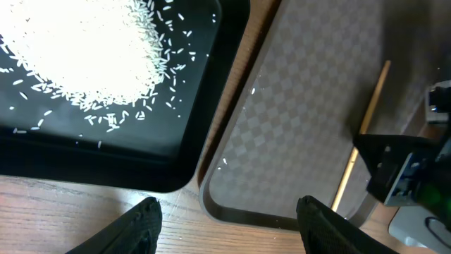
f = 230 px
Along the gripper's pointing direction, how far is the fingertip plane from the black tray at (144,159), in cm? 12.2cm
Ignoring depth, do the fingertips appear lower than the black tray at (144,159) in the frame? yes
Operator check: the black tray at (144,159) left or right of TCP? left
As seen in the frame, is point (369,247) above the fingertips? no
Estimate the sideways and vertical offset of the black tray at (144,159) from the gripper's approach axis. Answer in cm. left 8.3cm, down 5.9cm
